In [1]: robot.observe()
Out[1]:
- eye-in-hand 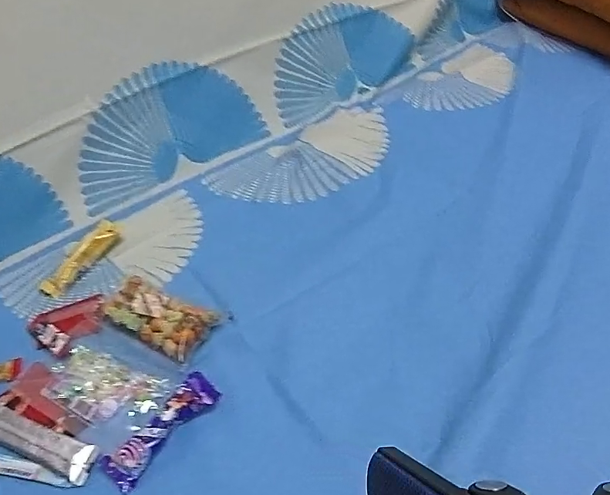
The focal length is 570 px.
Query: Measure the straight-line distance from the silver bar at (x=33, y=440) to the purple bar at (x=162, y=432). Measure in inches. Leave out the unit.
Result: 5.1
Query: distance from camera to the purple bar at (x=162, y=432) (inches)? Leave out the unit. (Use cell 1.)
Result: 18.3
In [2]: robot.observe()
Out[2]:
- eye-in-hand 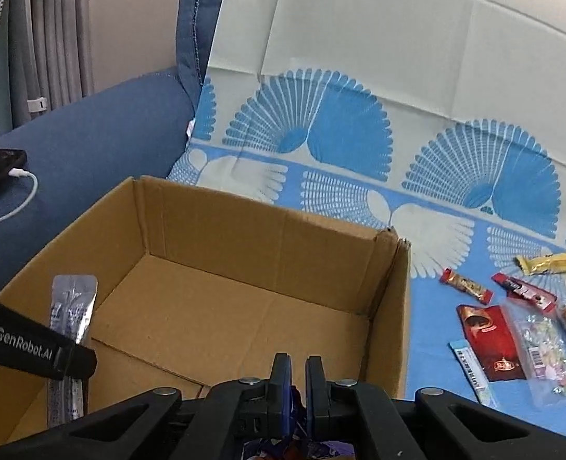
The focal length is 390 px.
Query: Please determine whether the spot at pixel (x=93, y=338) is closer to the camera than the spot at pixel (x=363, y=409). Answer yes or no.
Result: no
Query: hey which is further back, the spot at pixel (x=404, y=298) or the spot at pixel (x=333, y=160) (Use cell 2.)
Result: spot at pixel (x=333, y=160)
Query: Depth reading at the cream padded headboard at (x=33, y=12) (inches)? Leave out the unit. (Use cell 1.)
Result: 24.3
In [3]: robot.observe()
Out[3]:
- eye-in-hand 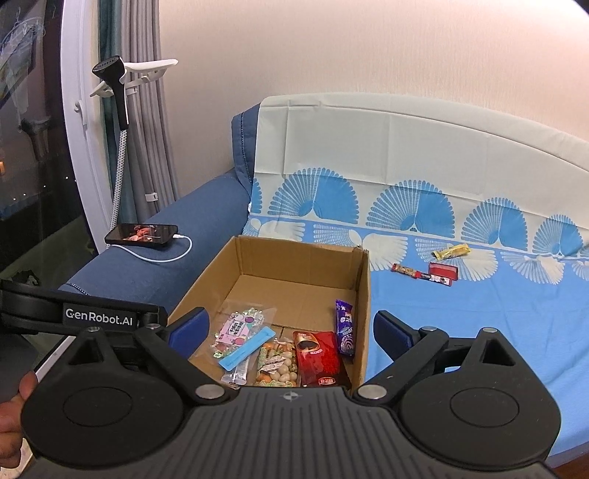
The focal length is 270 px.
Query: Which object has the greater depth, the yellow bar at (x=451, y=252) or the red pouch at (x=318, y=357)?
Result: yellow bar
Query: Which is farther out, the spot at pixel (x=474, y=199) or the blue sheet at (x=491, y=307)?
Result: spot at pixel (x=474, y=199)
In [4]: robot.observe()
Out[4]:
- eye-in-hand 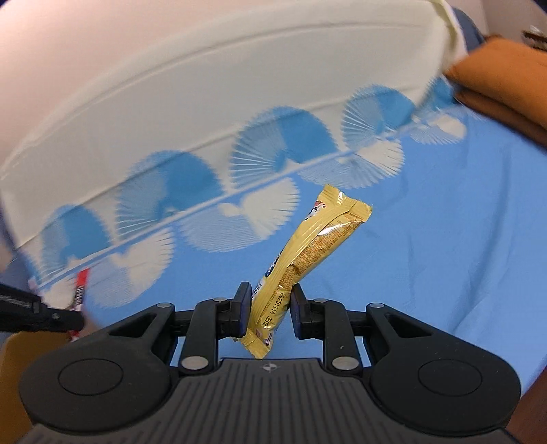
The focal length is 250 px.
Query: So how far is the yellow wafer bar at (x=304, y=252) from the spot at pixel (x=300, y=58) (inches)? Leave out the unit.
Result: 23.1
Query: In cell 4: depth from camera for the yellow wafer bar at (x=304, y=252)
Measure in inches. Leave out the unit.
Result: 5.0
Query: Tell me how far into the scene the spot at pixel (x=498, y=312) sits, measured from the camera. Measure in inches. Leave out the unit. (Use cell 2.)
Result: 16.9
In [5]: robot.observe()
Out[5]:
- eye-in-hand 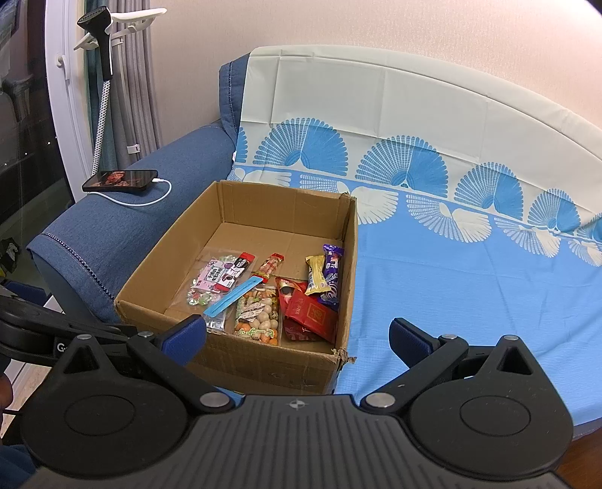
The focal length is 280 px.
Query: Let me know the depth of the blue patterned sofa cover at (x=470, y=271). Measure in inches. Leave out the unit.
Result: 21.0
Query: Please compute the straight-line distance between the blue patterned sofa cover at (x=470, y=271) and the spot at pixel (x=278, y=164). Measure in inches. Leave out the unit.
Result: 22.3
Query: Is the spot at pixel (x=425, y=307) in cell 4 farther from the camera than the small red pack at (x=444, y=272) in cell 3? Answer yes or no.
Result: no
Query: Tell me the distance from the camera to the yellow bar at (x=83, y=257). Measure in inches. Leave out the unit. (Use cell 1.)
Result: 25.7
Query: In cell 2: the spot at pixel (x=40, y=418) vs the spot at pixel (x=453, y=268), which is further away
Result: spot at pixel (x=453, y=268)
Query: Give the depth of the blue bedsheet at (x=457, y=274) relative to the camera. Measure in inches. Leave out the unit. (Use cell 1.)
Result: 22.1
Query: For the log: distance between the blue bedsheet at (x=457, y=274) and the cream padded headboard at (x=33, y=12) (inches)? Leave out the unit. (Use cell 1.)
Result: 22.6
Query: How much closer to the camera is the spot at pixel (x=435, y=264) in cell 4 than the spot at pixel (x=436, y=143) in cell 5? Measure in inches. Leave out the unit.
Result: 14.6
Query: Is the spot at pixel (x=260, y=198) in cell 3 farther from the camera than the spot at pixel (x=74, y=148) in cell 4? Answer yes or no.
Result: yes
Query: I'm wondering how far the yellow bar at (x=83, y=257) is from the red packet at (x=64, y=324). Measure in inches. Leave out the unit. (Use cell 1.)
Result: 3.9
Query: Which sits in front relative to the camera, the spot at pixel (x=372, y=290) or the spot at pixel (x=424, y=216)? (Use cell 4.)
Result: spot at pixel (x=372, y=290)
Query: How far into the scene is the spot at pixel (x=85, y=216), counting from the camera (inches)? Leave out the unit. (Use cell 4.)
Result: 19.6
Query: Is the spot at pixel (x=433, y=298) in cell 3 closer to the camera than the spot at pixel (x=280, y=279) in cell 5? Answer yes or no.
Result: no
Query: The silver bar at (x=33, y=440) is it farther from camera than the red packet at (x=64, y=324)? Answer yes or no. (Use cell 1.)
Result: no
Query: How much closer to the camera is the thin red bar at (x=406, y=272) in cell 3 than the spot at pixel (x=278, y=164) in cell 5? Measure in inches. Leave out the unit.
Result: 4.7
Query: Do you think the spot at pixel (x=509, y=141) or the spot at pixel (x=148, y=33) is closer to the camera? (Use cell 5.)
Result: spot at pixel (x=509, y=141)
